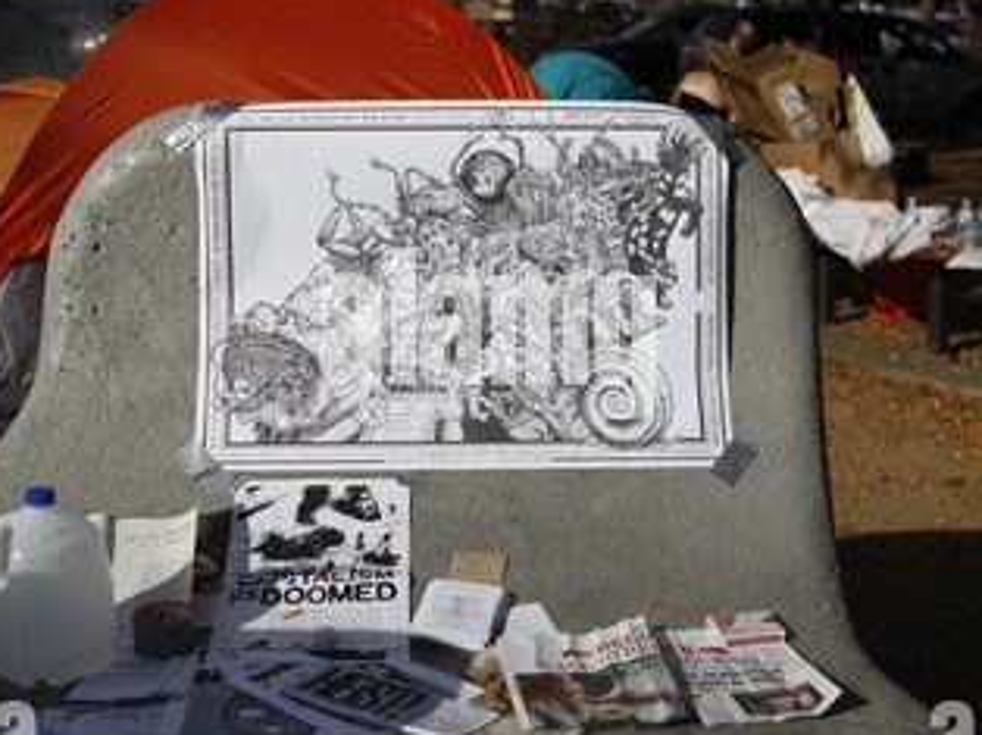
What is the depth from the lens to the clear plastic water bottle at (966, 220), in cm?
748.4
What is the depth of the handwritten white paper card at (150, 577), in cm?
293.4
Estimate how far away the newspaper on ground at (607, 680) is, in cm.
261.3
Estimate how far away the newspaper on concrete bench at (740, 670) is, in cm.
261.3
